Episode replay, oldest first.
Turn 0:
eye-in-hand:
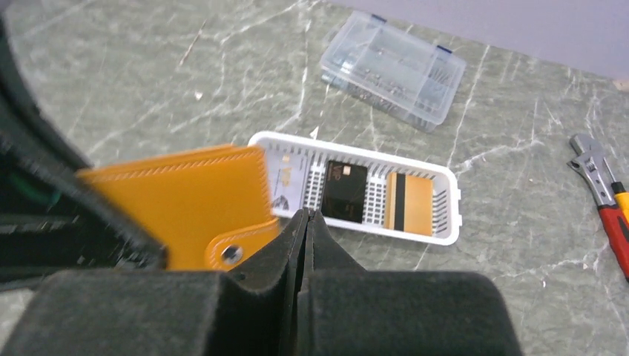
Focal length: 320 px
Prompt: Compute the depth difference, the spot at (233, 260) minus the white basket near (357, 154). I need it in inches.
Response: -9.9

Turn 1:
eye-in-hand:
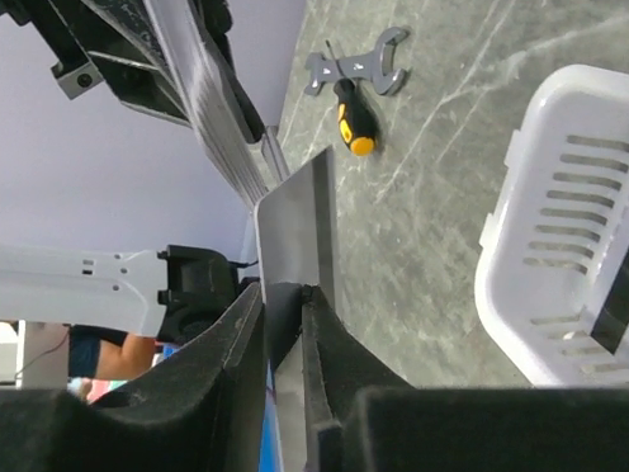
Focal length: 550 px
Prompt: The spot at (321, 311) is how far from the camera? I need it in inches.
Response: 4.7

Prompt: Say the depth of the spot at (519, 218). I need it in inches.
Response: 8.5

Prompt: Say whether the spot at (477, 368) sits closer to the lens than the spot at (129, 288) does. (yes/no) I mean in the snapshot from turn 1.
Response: Yes

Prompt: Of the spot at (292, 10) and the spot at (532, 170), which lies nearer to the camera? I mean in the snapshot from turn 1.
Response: spot at (532, 170)

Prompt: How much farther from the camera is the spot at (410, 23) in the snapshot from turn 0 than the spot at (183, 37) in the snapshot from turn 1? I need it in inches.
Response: 16.9

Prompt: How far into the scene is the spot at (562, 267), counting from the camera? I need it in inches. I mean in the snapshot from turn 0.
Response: 17.0

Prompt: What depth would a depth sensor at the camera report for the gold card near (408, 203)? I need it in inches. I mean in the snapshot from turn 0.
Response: 16.6

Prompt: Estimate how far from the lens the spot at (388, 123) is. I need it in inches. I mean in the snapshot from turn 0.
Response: 19.5

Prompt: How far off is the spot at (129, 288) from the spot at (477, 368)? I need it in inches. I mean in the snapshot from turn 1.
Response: 11.7

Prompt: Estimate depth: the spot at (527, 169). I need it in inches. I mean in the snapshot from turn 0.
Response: 19.4

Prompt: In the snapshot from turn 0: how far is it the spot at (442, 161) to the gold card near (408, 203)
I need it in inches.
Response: 4.1

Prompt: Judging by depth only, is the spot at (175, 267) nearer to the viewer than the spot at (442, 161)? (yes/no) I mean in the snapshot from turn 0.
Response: Yes

